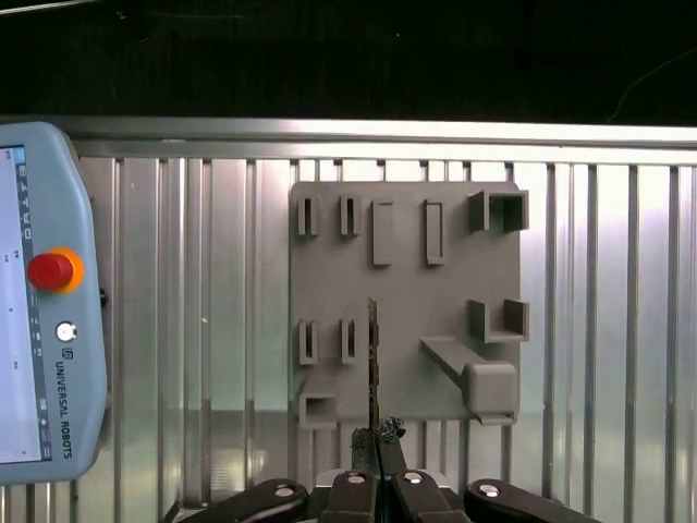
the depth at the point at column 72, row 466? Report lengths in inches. 13.7 inches
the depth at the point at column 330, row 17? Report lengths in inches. 46.4 inches
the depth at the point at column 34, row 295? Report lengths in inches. 13.7 inches
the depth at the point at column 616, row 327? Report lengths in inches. 15.9 inches
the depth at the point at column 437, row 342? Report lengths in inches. 14.8 inches
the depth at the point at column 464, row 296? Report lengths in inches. 15.3 inches
